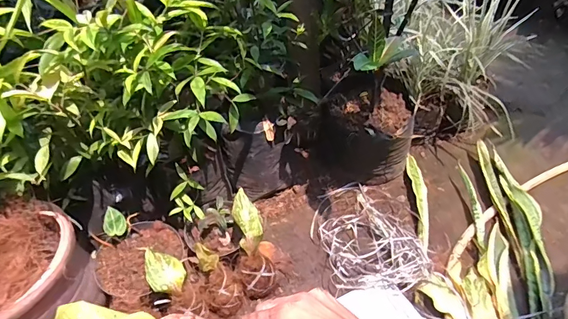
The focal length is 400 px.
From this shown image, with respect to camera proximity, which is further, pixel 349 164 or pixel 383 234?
pixel 349 164

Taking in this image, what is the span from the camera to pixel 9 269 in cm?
68.2

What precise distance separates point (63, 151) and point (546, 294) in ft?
3.21

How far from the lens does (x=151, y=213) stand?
95.3cm

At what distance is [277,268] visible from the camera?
882mm

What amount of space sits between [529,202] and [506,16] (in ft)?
1.61

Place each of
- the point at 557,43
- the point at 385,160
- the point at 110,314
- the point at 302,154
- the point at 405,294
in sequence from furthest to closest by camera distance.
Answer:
the point at 557,43 > the point at 302,154 > the point at 385,160 > the point at 405,294 > the point at 110,314

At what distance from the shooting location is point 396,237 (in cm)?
84.1

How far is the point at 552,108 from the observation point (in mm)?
1151

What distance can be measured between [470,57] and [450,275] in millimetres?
565

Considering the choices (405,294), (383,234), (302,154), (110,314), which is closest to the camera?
(110,314)

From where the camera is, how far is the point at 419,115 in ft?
3.63

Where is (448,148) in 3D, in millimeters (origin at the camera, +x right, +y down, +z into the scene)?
(460, -31, 1115)

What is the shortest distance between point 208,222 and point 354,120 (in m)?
0.42

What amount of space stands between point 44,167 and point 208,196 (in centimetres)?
37.8

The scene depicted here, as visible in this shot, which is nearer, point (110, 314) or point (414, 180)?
point (110, 314)

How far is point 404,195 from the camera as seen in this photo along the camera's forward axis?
1.00 m

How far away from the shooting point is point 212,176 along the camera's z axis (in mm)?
936

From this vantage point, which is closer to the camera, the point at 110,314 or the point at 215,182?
the point at 110,314

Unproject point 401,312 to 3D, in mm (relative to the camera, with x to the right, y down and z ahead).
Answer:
(217, 284, 742)

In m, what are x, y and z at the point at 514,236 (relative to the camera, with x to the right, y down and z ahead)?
(0.506, 0.170, 0.879)

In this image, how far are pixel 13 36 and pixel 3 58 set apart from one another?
0.06 m

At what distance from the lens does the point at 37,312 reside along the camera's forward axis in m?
0.64
